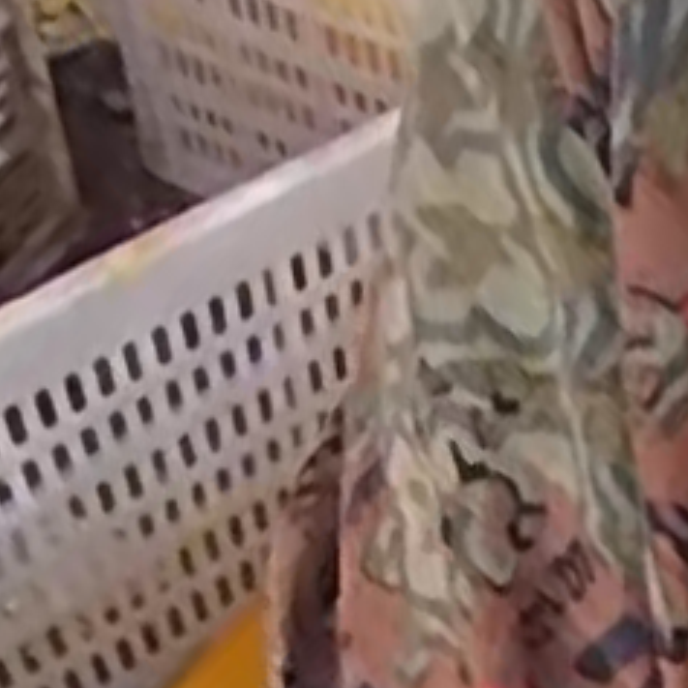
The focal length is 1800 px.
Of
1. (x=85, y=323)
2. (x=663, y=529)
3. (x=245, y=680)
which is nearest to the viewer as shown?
(x=663, y=529)

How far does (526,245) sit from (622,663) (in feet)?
0.214

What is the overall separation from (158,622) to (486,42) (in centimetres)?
81.4

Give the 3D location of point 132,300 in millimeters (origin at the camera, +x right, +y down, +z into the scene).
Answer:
(-103, -21, 885)

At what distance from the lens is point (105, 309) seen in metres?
0.877

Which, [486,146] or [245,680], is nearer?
[486,146]

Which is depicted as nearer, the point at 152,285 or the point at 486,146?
the point at 486,146

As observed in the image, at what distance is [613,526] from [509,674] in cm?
2.9

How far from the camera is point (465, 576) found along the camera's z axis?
0.879 feet

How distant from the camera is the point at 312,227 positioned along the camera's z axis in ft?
3.049

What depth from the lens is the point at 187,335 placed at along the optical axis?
0.919 m

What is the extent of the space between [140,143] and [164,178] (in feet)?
0.125

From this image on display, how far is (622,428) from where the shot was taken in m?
0.256

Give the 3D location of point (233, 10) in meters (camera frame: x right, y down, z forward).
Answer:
(-0.072, -0.220, 1.199)

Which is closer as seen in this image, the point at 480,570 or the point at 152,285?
the point at 480,570

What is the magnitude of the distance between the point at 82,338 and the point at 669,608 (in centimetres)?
64.0

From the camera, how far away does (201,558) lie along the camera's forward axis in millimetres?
1030

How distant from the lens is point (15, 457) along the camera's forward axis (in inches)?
35.43

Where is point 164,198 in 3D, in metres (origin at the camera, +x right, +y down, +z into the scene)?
(-0.139, -0.113, 1.416)

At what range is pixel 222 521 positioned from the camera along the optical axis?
3.362 ft

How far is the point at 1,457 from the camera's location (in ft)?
2.931

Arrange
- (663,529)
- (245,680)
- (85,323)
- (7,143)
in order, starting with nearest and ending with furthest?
(663,529) → (85,323) → (245,680) → (7,143)

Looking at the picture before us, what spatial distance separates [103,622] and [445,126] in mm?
783
